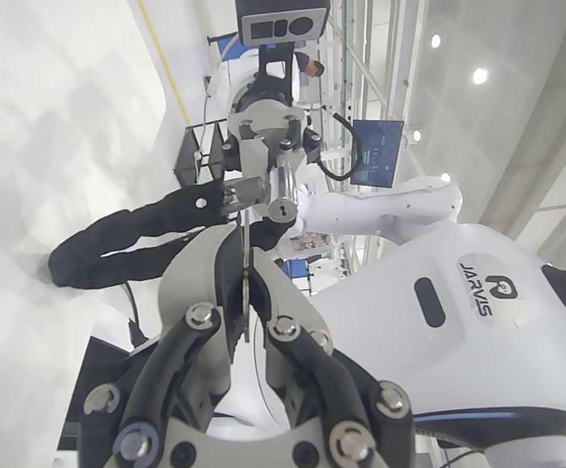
Depth to the keyhole @ [283, 210], please.
=> approximately 184 mm
From where this photo was taken, how far away is the spot at pixel [42, 71]?
=> approximately 281 mm
From the camera's point of view, how much farther is the spot at pixel [525, 8] than the spot at pixel [411, 212]?
=> approximately 2745 mm
